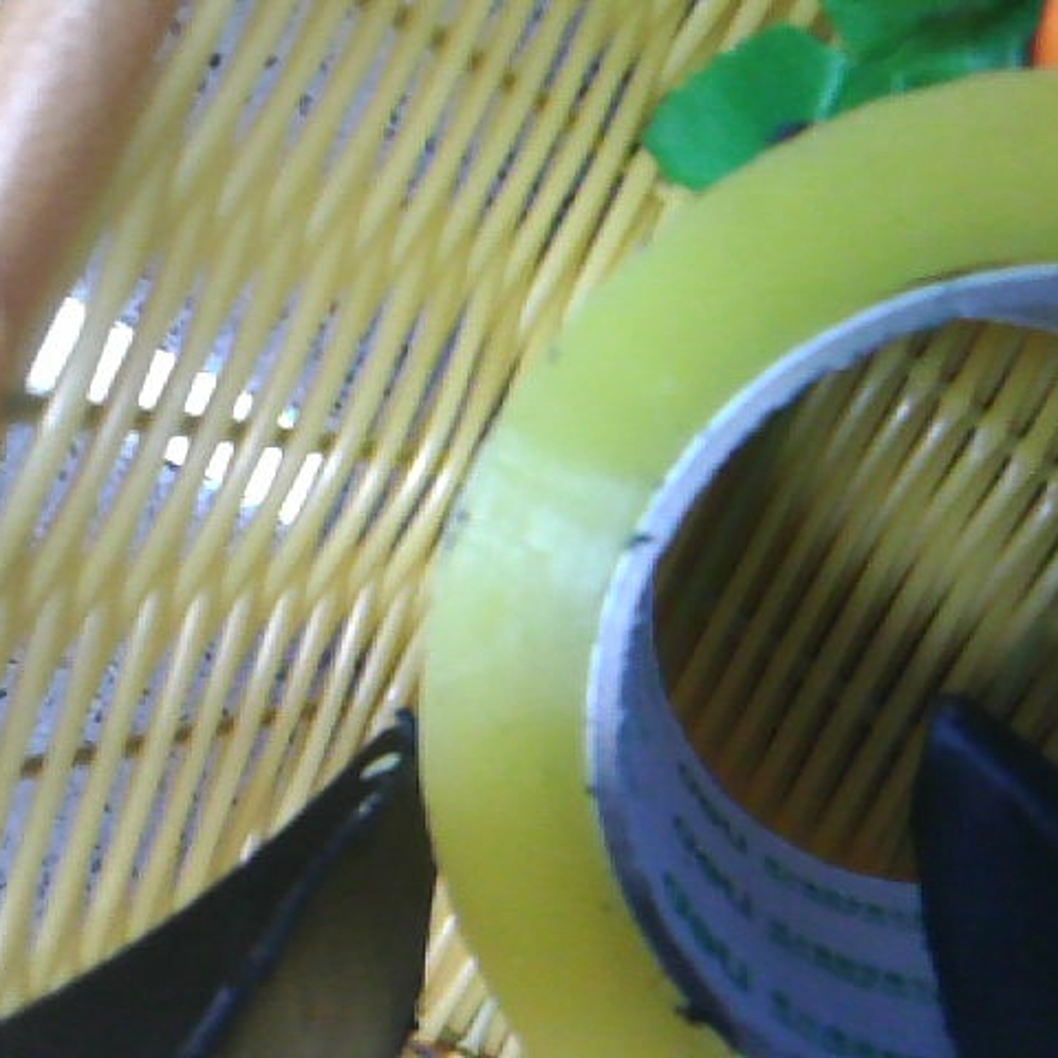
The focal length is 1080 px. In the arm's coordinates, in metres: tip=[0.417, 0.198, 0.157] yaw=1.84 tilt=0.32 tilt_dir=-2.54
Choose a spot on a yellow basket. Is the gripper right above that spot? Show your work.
Yellow basket: pixel (358, 208)
Where the gripper would land: (673, 799)
Error right in the image ≈ -0.032 m
Error up in the image ≈ 0.065 m
Image right, in the arm's axes = (cos(yaw), sin(yaw)) = (cos(1.84), sin(1.84)) = (-0.266, 0.964)
Image up, in the arm's axes = (-sin(yaw), cos(yaw)) = (-0.964, -0.266)
Move = error right × image right + error up × image up = -0.032 × (-0.266, 0.964) + 0.065 × (-0.964, -0.266) = (-0.054, -0.048) m
New position = tip + move = (0.417, 0.198) + (-0.054, -0.048) = (0.363, 0.150) m
Length of the move = √((-0.054)² + (-0.048)²) = 0.072 m
Lined up (within 0.02 m)? 0.072 ≥ 0.02, so no
